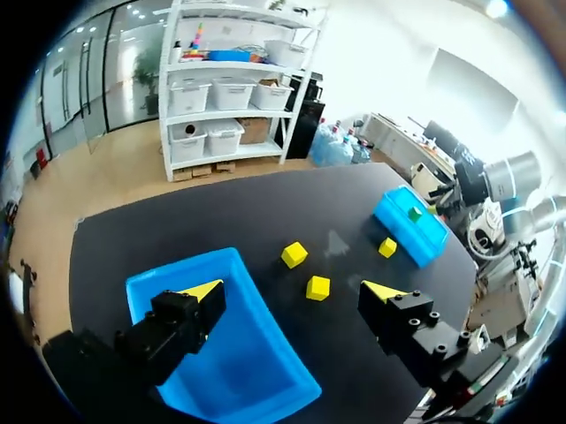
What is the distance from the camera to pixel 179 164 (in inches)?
49.62

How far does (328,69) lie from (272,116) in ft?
4.491

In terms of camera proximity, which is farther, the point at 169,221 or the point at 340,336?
the point at 169,221

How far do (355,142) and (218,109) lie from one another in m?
1.417

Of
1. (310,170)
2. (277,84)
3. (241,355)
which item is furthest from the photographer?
(277,84)

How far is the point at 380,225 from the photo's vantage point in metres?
0.474

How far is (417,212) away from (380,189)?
0.609 feet

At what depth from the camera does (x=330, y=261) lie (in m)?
0.355

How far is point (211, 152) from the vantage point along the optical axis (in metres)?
1.385

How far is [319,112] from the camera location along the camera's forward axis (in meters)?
1.603

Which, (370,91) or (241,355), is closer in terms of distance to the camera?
(241,355)

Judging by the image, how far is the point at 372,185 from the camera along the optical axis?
61.9 centimetres

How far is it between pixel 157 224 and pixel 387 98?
11.821 feet

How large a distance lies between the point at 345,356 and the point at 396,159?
128.73 inches

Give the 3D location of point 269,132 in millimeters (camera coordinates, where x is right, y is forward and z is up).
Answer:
(-225, 1742, 848)

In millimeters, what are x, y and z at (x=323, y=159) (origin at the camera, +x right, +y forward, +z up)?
(325, 1837, 580)

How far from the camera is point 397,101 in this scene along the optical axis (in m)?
2.576

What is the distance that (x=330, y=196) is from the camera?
1.622 ft

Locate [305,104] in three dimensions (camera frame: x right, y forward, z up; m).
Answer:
(0.126, 1.468, 1.007)

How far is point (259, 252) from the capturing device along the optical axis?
0.330 m

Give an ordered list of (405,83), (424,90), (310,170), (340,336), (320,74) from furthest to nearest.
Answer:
(405,83) → (424,90) → (320,74) → (310,170) → (340,336)

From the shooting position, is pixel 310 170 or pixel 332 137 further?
pixel 332 137

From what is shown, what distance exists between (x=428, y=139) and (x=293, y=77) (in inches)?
84.05
